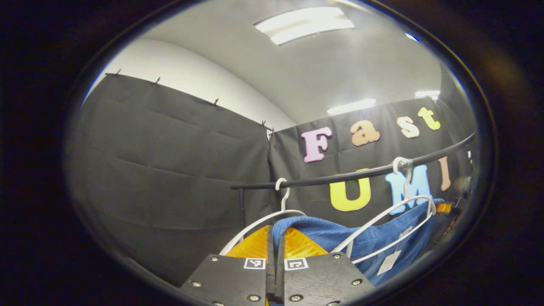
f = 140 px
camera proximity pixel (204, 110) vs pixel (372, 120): Pixel (372, 120)
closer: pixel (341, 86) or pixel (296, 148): Pixel (296, 148)
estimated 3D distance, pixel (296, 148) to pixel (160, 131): 108.6 centimetres
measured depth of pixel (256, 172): 114.1 centimetres
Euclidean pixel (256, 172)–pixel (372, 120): 110.6 centimetres
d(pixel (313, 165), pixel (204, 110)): 104.5 centimetres
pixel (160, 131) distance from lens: 67.0 centimetres
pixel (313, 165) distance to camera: 102.4 centimetres
